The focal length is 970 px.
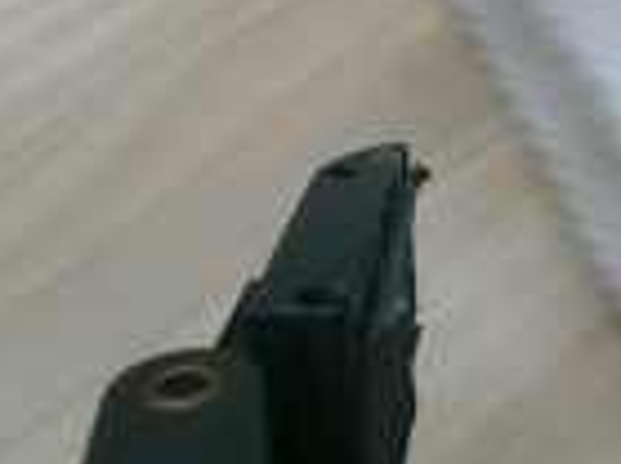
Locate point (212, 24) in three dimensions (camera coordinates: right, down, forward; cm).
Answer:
(-1.7, -3.9, 18.4)

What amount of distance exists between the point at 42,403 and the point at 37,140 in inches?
1.82

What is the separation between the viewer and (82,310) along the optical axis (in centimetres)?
16.7

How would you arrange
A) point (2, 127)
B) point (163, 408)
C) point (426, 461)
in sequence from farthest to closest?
1. point (2, 127)
2. point (426, 461)
3. point (163, 408)

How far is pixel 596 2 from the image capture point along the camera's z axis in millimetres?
173

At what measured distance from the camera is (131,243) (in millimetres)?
170

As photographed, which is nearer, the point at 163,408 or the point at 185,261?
the point at 163,408

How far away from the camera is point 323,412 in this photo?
7.5 cm

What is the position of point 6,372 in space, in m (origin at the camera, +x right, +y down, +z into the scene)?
(-0.046, 0.021, 0.165)

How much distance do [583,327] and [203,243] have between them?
6.4 centimetres

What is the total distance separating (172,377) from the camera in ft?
0.246

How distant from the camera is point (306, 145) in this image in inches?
6.78

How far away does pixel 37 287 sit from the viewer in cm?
17.0

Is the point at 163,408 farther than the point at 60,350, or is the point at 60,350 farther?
the point at 60,350

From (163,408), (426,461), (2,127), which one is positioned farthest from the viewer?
(2,127)

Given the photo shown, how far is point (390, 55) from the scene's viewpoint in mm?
176

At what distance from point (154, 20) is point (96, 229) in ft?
0.136

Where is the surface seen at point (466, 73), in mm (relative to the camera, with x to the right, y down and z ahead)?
(28, -29, 173)

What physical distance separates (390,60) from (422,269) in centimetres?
4.1

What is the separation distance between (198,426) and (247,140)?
10.9cm

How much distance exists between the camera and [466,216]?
6.42 inches

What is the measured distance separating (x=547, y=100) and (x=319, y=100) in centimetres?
4.1
